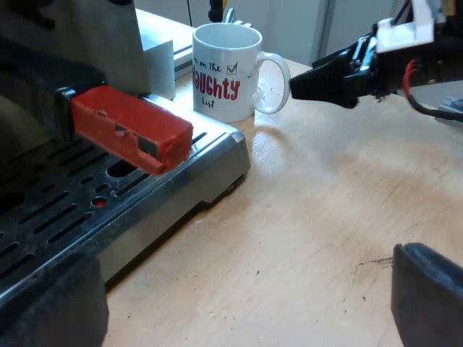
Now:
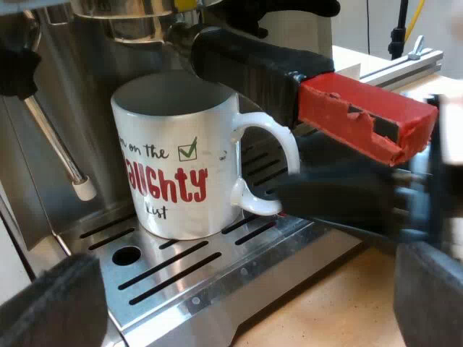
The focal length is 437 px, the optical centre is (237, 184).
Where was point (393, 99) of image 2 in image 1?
[157, 115]
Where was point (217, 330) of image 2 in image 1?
hidden
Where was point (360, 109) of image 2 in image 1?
[125, 128]
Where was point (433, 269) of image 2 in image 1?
on the gripper
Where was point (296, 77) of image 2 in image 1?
[65, 94]
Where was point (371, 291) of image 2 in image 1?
[190, 262]
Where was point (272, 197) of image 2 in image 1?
[87, 187]
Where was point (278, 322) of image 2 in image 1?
hidden
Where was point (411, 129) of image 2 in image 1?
[169, 147]
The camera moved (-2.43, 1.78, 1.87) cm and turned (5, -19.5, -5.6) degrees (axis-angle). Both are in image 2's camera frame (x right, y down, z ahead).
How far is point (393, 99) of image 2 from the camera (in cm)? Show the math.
Match in image 1: (157, 115)
Lens distortion: small
Without the rotation = (157, 115) rotated by (-5, 19.5, 5.6) degrees = (312, 154)
Disparity in x = 312 - 393 = -81 px
Pixels from centre = 312 - 237 = 75 px
Depth = (focal length · move right - pixels from centre · move ahead) / disparity = (437 · (-2.43) - 75 · 1.87) / (-81) = (-1061.91 - 140.25) / (-81) = -1202.16 / (-81) = 14.8 cm
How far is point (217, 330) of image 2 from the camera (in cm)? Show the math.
Match in image 1: hidden, so can't triangulate
Depth by eye ≈ 27.3 cm
